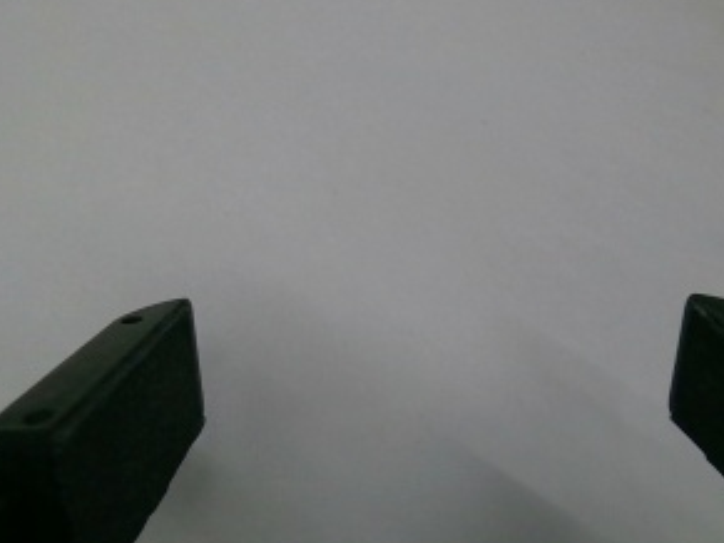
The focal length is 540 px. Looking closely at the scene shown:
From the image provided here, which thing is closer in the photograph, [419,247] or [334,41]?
[419,247]

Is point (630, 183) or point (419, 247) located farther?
point (630, 183)

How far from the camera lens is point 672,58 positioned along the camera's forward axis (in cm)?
27.3

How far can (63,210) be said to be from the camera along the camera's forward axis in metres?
0.133

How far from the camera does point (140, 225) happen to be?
0.448 ft

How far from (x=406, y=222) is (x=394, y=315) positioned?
31 mm

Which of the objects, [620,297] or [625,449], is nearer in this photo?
[625,449]

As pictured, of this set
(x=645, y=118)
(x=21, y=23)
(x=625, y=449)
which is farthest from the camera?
(x=645, y=118)

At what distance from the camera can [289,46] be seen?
19.2 cm

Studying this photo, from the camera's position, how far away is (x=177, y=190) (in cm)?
14.5

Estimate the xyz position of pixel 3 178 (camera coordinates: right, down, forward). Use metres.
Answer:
(-0.086, -0.022, 0.134)

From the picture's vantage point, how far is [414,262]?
6.13 inches

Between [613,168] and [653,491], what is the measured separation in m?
0.124

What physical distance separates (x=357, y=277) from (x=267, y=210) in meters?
0.031

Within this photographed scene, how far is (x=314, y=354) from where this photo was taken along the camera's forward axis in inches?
5.20

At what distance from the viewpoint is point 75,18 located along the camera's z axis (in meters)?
0.172

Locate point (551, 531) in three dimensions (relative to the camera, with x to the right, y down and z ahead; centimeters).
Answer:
(4.4, 6.1, 12.3)

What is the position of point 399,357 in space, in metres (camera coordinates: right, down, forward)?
(0.010, 0.022, 0.138)

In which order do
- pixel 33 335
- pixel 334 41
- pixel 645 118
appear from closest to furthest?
pixel 33 335
pixel 334 41
pixel 645 118

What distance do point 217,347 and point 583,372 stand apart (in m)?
0.100

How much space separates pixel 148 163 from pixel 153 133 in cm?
1.2

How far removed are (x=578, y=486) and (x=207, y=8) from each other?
190 mm

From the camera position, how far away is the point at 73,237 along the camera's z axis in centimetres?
13.0
